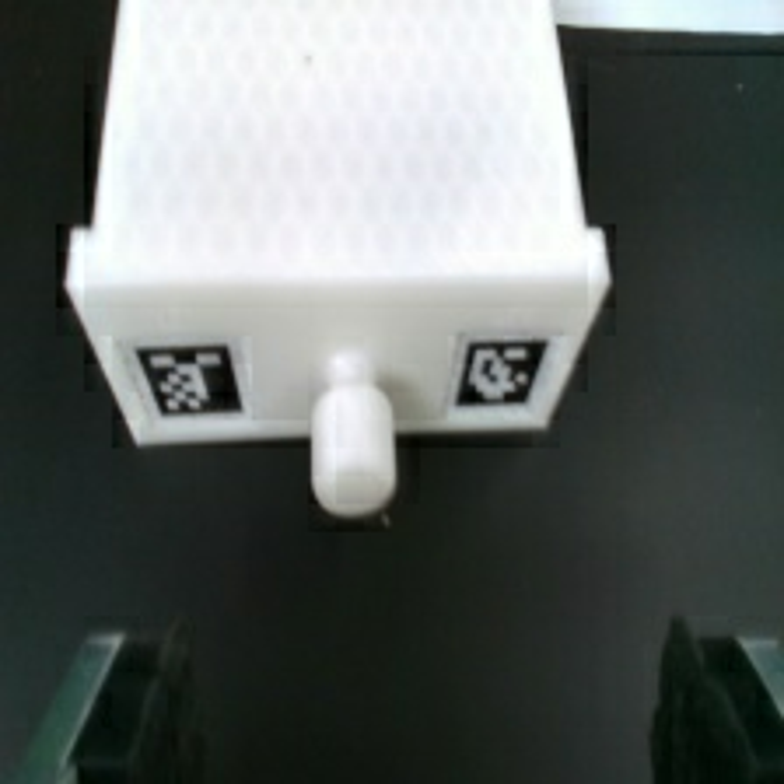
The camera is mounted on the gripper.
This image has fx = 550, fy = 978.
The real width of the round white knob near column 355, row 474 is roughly 1.8 centimetres.
